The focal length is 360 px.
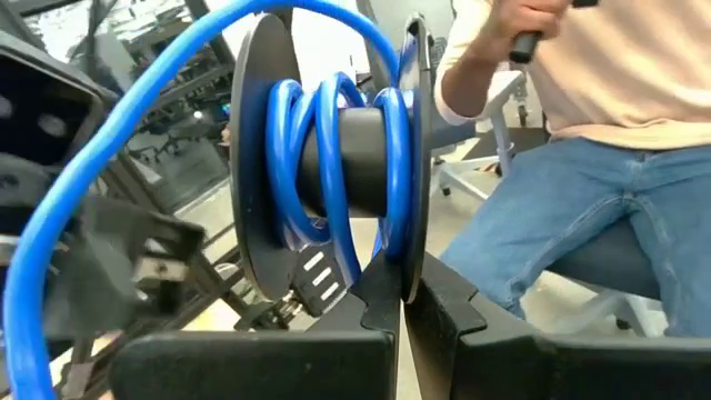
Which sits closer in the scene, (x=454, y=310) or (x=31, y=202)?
(x=454, y=310)

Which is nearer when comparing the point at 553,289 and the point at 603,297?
the point at 603,297

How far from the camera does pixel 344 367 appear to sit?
0.114 feet

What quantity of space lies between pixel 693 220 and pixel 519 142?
5.251 ft

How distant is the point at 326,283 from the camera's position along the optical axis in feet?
2.367

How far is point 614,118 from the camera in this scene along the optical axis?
0.636m

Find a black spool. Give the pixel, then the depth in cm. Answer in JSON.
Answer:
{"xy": [366, 162], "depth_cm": 9.7}

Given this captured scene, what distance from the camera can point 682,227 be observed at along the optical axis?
1.835 ft

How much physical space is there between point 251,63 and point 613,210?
761mm

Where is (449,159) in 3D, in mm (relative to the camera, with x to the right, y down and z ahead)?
(526, -255, 2088)

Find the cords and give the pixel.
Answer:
[323,133]

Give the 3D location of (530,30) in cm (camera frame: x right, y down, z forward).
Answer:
(20.5, -20.7, 42.6)

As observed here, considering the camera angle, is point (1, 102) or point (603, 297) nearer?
point (1, 102)

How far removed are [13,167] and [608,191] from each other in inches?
31.13

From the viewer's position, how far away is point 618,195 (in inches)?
25.73

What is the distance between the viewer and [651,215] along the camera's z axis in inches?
23.92

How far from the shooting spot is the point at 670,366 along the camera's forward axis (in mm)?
34

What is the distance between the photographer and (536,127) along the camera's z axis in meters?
2.170

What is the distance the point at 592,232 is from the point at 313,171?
2.400 ft
